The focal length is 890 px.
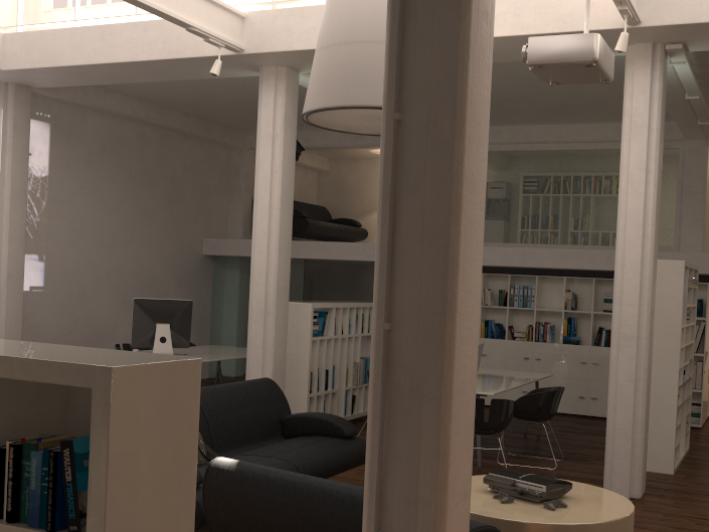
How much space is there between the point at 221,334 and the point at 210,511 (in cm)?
1383

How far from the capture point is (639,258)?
31.6ft

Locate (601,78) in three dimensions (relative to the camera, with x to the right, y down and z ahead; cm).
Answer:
(201, -152, 722)

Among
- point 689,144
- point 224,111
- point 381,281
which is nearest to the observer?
point 381,281

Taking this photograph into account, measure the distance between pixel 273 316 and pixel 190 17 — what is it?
3.85 meters

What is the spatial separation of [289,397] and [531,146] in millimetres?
7361

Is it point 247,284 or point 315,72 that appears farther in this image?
point 247,284

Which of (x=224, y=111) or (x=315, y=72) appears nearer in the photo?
(x=315, y=72)

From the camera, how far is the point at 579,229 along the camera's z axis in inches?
649

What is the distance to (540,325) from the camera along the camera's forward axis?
16080 millimetres

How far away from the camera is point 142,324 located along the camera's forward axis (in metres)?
13.7

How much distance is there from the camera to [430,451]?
155 inches

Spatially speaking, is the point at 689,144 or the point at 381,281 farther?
the point at 689,144

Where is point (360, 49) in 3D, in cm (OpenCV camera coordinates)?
(5, -175, 728)

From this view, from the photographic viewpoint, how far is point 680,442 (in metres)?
12.3

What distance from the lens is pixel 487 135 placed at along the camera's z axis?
13.9 ft

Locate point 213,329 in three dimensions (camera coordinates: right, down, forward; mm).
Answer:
(-3003, 1359, 19188)

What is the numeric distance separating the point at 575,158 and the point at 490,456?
7.01 meters

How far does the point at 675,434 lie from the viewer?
11011 mm

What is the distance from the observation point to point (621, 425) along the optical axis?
9645 mm

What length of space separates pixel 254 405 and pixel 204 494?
12.8 feet

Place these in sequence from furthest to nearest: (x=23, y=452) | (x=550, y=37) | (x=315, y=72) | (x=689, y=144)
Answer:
1. (x=689, y=144)
2. (x=315, y=72)
3. (x=550, y=37)
4. (x=23, y=452)

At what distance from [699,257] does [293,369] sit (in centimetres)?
704
